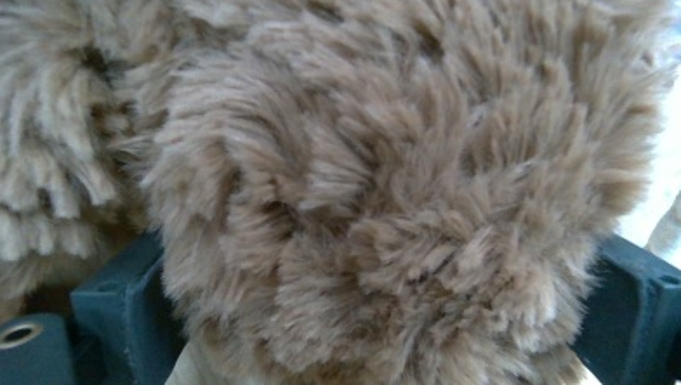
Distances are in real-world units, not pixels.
Give me the direct distance from pixel <9, 14> to pixel <542, 307>. Answer: around 98 mm
I need the actual distance from pixel <39, 35> to pixel <544, 137>, not the on-screen one. Answer: around 81 mm
how far away is pixel <134, 122> from the camera in this shot Answer: around 64 mm
Q: distance between pixel <134, 122> and pixel <124, 207>? Answer: around 17 mm
How far is pixel <39, 35> from me, looking through this camera? Answer: around 60 mm
Would pixel <544, 137> be more than 40 mm from the camera in this shot? Answer yes or no. Answer: yes
How far off is pixel <124, 207> from whoever took this picture? Answer: around 71 mm
